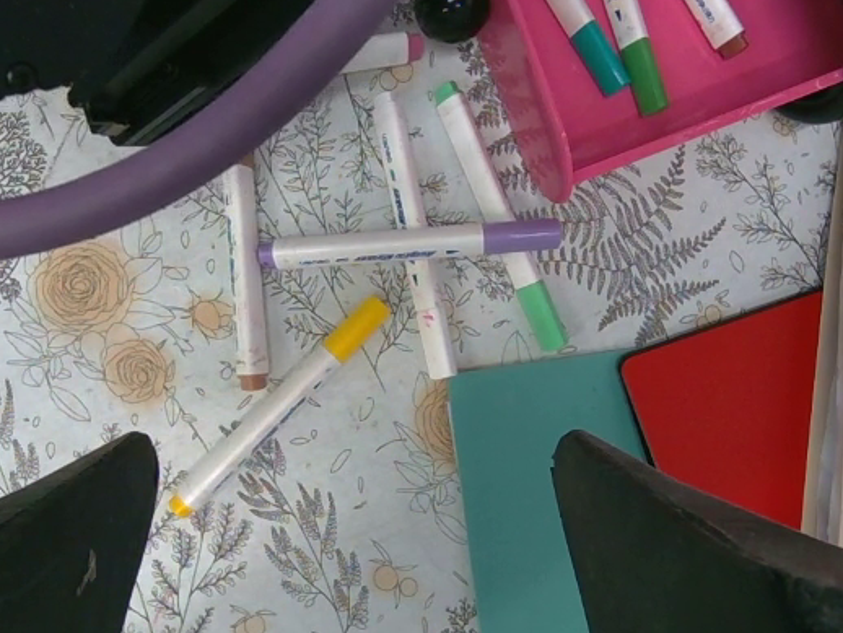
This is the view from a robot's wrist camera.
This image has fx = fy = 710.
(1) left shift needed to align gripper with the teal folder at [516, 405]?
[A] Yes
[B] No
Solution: [B] No
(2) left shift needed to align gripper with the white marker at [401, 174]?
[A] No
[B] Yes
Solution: [A] No
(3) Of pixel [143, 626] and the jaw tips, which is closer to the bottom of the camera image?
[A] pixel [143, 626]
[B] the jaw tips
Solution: [A] pixel [143, 626]
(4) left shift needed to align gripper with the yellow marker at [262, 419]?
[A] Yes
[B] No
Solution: [A] Yes
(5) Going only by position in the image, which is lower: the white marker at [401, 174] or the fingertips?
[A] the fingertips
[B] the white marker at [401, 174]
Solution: [A] the fingertips
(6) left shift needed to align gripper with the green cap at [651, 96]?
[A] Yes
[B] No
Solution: [B] No
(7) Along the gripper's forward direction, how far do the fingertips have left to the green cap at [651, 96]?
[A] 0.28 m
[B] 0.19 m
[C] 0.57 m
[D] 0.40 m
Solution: [B] 0.19 m
